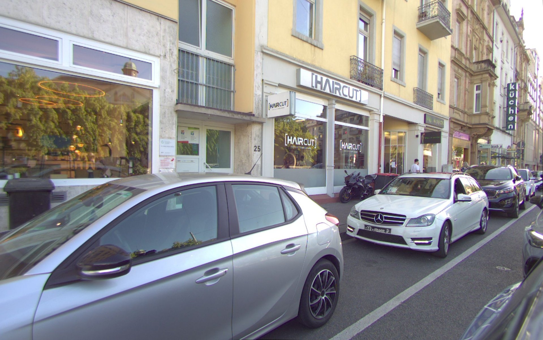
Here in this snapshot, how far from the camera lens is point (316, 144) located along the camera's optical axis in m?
9.81

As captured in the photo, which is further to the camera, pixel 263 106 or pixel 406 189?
pixel 263 106

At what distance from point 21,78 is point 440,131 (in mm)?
20180

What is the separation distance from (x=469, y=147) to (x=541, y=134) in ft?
151

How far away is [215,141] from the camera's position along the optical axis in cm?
927

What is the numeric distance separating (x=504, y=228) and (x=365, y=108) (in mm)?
6345

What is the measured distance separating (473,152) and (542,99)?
45843 mm

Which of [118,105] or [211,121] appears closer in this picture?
[211,121]

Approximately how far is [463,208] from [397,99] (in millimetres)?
8920

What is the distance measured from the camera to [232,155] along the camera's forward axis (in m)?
8.30

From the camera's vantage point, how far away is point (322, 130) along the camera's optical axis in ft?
33.4

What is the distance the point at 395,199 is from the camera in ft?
17.7

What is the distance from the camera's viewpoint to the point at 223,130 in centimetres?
881

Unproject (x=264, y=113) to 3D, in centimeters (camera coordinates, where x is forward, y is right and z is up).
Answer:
(797, -9, 146)

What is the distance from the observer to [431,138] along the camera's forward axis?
49.3ft

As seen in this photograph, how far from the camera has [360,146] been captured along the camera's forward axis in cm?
1163

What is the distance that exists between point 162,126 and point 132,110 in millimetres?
2353

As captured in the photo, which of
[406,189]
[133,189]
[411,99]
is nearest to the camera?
[133,189]

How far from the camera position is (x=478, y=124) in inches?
820

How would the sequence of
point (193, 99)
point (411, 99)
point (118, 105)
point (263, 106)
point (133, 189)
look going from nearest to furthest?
point (133, 189), point (193, 99), point (263, 106), point (118, 105), point (411, 99)

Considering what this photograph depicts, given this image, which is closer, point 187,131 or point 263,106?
point 187,131

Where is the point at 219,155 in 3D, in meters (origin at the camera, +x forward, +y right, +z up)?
(9.01, -1.55, 0.35)

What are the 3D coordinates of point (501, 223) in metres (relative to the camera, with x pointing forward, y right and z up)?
(7.69, 6.38, -1.50)
